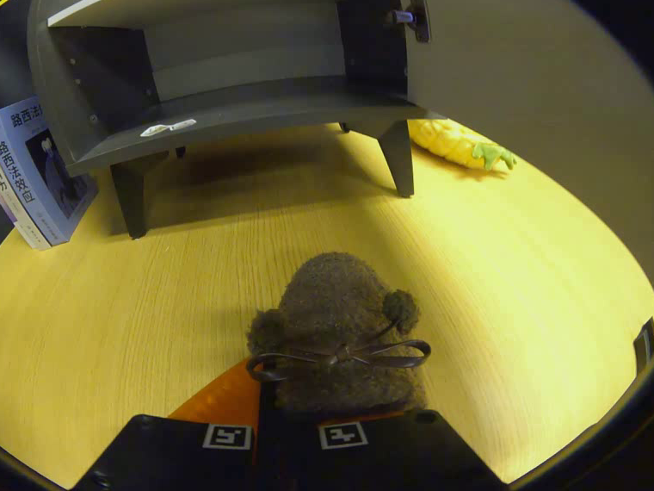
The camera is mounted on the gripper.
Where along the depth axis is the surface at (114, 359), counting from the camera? approximately 17.9 cm
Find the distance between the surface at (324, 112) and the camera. approximately 23.8 cm
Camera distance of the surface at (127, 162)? approximately 26.2 cm
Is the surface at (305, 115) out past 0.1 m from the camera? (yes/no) yes
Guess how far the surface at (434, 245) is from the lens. approximately 28.6 cm
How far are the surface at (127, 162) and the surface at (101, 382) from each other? approximately 28.2 cm
